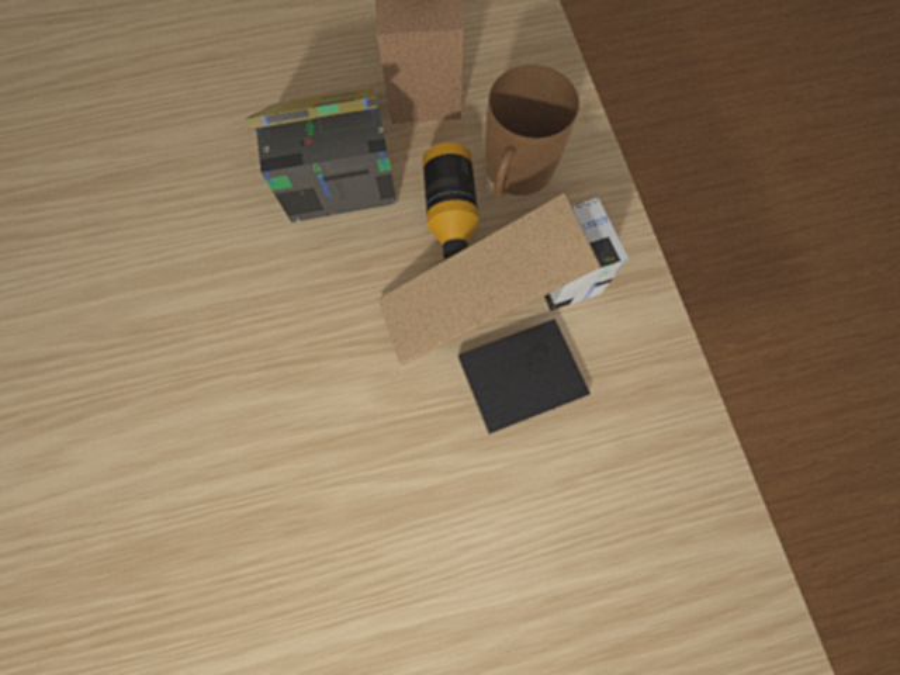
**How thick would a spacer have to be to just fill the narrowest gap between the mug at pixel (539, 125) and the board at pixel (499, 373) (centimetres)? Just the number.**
15.7

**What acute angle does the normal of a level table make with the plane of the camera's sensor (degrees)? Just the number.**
73

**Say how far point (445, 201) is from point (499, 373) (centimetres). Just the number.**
20.2

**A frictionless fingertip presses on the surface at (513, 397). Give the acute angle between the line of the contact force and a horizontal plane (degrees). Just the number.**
90

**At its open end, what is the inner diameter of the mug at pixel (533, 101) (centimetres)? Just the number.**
9.6

